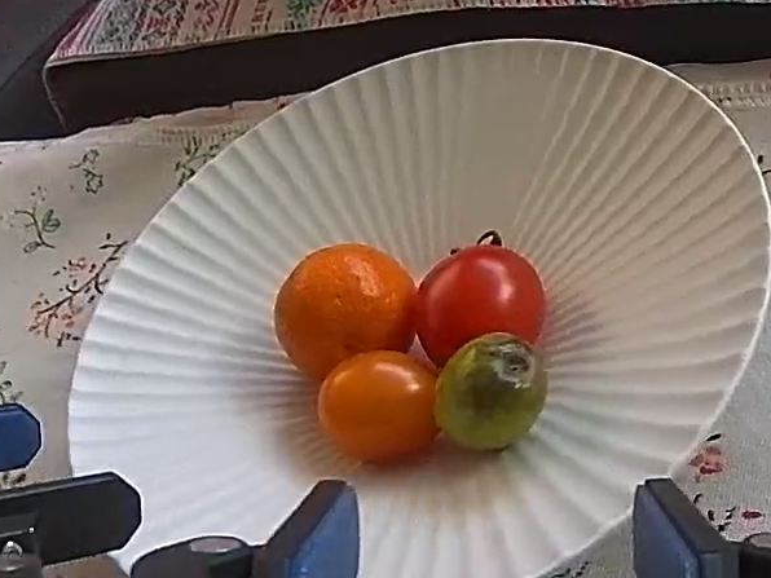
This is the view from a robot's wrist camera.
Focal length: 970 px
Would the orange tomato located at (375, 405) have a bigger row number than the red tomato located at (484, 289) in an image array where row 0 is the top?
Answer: yes
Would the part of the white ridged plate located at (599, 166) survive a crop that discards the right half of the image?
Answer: no
